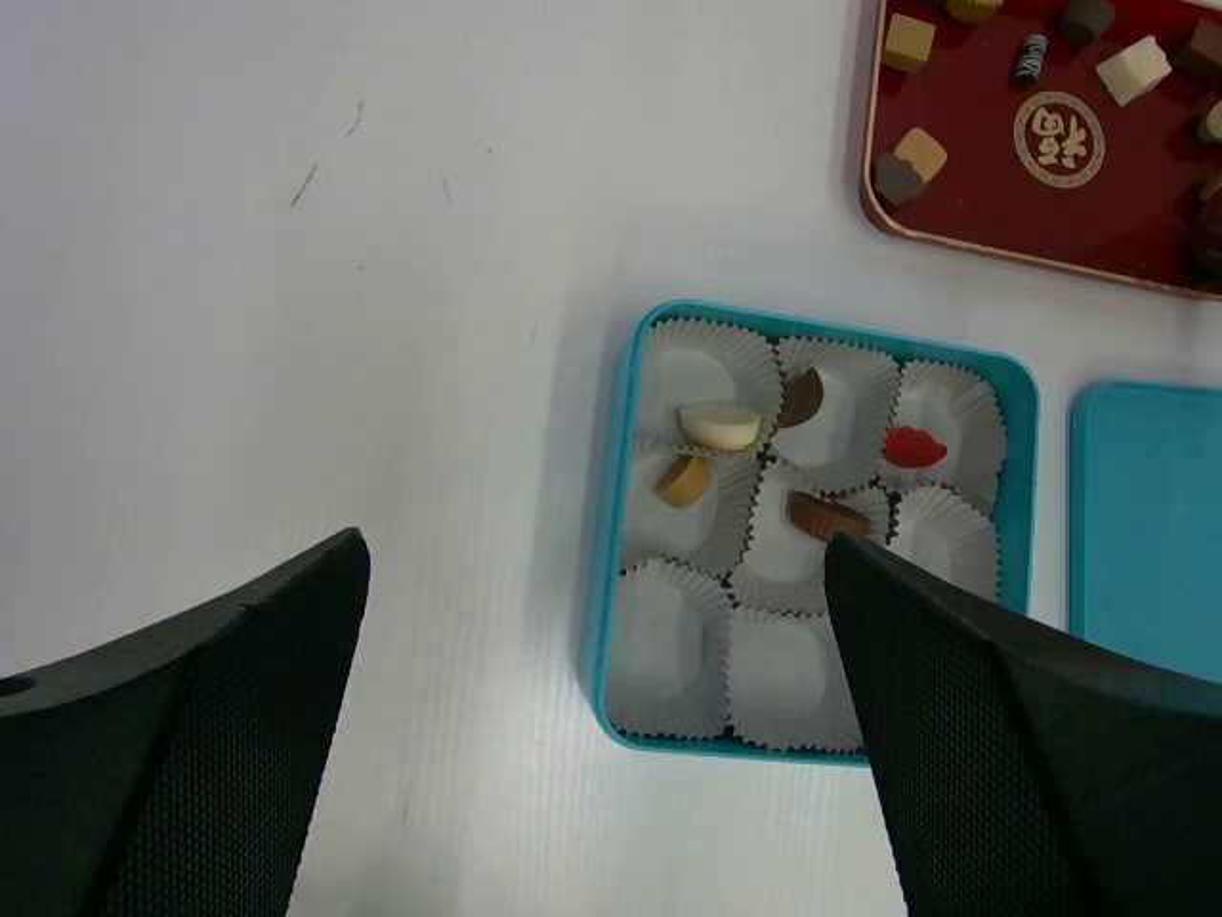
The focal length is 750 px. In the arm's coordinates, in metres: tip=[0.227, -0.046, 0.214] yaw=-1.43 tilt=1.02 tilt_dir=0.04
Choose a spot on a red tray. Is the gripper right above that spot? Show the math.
Red tray: pixel (1114, 228)
Spot straight below the gripper: (535, 561)
Gap right in the picture ≈ 0.311 m
Gap up in the picture ≈ 0.177 m
Picture right, in the arm's axes = (cos(yaw), sin(yaw)) = (cos(-1.43), sin(-1.43)) = (0.140, -0.990)
Picture up, in the arm's axes = (-sin(yaw), cos(yaw)) = (0.990, 0.140)
Move = gap right · picture right + gap up · picture up = 0.311 · (0.140, -0.990) + 0.177 · (0.990, 0.140) = (0.219, -0.283) m
Goal = tip + move = (0.227, -0.046) + (0.219, -0.283) = (0.446, -0.329) m
Length of the move = √(0.219² + (-0.283)²) = 0.358 m
Lined up (within 0.02 m)? 0.358 ≥ 0.02, so no
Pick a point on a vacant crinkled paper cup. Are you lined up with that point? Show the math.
Vacant crinkled paper cup: pixel (787, 686)
Spot straight below the gripper: (535, 561)
Gap right in the picture ≈ 0.118 m
Gap up in the picture ≈ -0.059 m
Picture right, in the arm's axes = (cos(yaw), sin(yaw)) = (cos(-1.43), sin(-1.43)) = (0.140, -0.990)
Picture up, in the arm's axes = (-sin(yaw), cos(yaw)) = (0.990, 0.140)
Move = gap right · picture right + gap up · picture up = 0.118 · (0.140, -0.990) + (-0.059) · (0.990, 0.140) = (-0.042, -0.125) m
Goal = tip + move = (0.227, -0.046) + (-0.042, -0.125) = (0.185, -0.171) m
Length of the move = √((-0.042)² + (-0.125)²) = 0.132 m
Lined up (within 0.02 m)? 0.132 ≥ 0.02, so no
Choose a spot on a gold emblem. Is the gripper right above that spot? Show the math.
Gold emblem: pixel (1058, 134)
Spot straight below the gripper: (535, 561)
Gap right in the picture ≈ 0.281 m
Gap up in the picture ≈ 0.228 m
Picture right, in the arm's axes = (cos(yaw), sin(yaw)) = (cos(-1.43), sin(-1.43)) = (0.140, -0.990)
Picture up, in the arm's axes = (-sin(yaw), cos(yaw)) = (0.990, 0.140)
Move = gap right · picture right + gap up · picture up = 0.281 · (0.140, -0.990) + 0.228 · (0.990, 0.140) = (0.265, -0.246) m
Goal = tip + move = (0.227, -0.046) + (0.265, -0.246) = (0.492, -0.292) m
Length of the move = √(0.265² + (-0.246)²) = 0.362 m
Lined up (within 0.02 m)? 0.362 ≥ 0.02, so no
